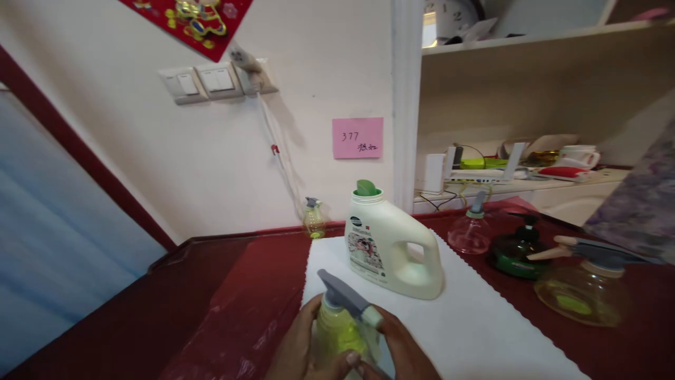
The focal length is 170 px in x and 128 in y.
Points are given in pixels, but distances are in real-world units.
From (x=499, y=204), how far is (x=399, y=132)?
495 millimetres

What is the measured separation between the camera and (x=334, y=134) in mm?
457

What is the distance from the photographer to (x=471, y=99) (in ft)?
2.59

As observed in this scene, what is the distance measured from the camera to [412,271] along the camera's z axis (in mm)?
305

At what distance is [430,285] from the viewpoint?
29.2 centimetres

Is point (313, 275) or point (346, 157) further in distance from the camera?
point (346, 157)

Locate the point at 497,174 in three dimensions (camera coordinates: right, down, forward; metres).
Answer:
(0.615, -0.076, 0.619)

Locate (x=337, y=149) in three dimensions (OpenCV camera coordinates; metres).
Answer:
(0.015, -0.153, 0.476)

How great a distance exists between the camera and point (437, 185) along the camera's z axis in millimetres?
573

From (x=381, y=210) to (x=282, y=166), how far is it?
33.8 cm

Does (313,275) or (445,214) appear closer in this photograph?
(313,275)

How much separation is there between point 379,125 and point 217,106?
1.364 ft

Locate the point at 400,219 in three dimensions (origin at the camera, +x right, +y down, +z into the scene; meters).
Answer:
(0.111, 0.063, 0.268)

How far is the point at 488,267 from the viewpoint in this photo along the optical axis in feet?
1.20

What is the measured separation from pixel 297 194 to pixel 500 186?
73.6 cm

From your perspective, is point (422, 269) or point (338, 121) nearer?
point (422, 269)

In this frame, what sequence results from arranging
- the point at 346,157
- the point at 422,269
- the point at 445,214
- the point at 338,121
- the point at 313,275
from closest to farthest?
the point at 422,269
the point at 313,275
the point at 338,121
the point at 346,157
the point at 445,214

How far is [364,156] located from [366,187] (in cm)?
23.3

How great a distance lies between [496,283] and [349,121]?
0.57m

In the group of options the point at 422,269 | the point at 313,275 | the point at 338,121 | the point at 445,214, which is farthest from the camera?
the point at 445,214

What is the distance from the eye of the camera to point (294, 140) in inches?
18.16

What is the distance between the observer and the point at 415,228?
267mm

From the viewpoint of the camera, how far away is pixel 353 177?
52.0cm
